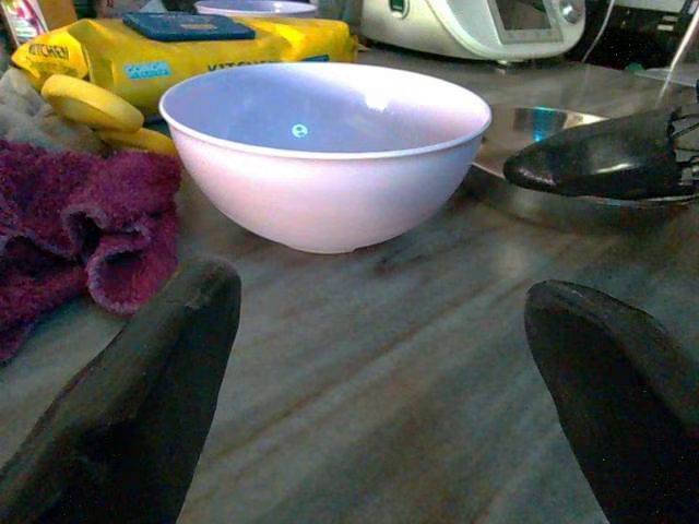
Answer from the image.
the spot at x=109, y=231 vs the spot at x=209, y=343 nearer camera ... the spot at x=209, y=343
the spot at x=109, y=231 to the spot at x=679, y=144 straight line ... 0.219 meters
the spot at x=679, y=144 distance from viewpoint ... 0.165 meters
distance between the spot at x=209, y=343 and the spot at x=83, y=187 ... 0.127 meters
